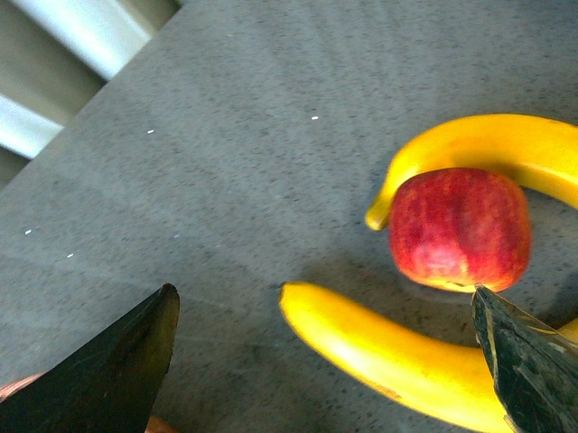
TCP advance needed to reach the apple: 64 mm
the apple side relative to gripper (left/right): right
